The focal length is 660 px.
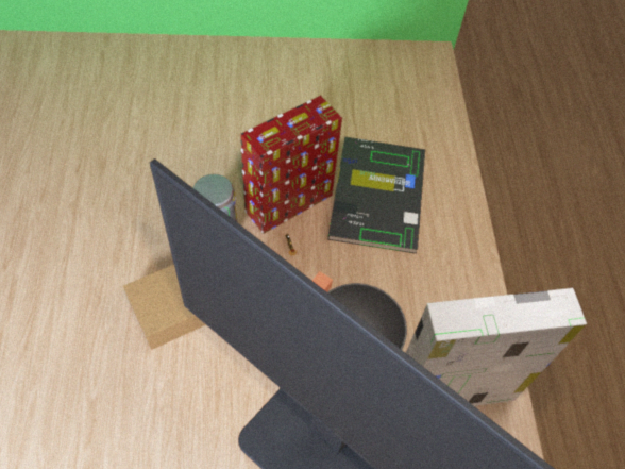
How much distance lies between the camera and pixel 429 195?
129.9 cm

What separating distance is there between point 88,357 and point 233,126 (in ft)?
1.794

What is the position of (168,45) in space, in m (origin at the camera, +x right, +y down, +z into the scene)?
(-0.319, -0.419, 1.485)

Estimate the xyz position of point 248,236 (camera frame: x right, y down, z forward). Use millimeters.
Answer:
(-65, 2, 676)

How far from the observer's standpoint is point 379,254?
121.8cm

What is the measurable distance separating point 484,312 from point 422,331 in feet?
0.282

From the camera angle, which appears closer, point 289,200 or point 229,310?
point 229,310

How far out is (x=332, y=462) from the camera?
3.283ft

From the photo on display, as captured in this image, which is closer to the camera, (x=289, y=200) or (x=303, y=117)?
(x=303, y=117)

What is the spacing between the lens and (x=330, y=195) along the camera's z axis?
1277mm

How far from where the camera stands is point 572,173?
244.5 centimetres

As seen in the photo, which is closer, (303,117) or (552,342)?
(552,342)

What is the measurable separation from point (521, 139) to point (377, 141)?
1365 millimetres

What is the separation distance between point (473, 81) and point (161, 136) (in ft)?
5.586

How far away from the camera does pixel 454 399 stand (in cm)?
59.4

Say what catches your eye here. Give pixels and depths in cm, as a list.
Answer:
- monitor (342, 385): 76.4 cm
- box (290, 163): 110.6 cm

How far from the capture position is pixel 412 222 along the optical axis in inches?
48.92

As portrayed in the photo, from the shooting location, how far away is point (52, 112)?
1.360 meters
